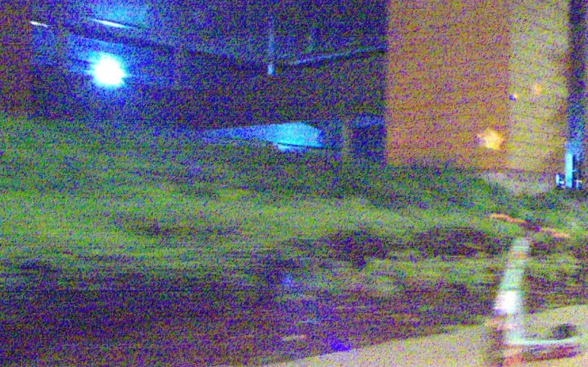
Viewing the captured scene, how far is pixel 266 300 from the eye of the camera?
7156mm

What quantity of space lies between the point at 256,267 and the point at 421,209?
3.90 meters

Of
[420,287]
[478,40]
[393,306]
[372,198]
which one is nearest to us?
[393,306]

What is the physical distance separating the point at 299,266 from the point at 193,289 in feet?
5.24

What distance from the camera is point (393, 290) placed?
27.5 feet

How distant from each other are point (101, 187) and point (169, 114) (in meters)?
35.9

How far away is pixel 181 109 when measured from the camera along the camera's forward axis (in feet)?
154

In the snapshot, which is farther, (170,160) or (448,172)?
(448,172)

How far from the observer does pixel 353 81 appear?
37575 mm

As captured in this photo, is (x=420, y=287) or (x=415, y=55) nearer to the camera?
(x=420, y=287)

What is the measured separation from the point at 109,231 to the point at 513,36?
13157 millimetres

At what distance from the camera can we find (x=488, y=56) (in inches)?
670

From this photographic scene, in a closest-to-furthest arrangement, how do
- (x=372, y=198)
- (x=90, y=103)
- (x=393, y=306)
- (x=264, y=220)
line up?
(x=264, y=220) → (x=393, y=306) → (x=372, y=198) → (x=90, y=103)

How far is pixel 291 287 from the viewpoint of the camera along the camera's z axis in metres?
7.48

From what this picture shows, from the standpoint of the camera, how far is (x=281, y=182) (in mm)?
11547

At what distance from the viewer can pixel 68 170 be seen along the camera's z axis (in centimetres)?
874

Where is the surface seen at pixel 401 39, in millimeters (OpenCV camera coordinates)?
(2622, -3454, 18628)

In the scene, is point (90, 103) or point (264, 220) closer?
point (264, 220)

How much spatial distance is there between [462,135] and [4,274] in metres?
14.0

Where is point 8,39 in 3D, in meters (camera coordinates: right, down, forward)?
(-15.24, -7.46, 37.29)

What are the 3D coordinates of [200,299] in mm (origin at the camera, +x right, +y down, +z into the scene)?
(-884, 1052, 6764)

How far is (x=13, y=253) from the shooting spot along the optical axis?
4.84 m

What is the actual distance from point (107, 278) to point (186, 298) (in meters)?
1.05
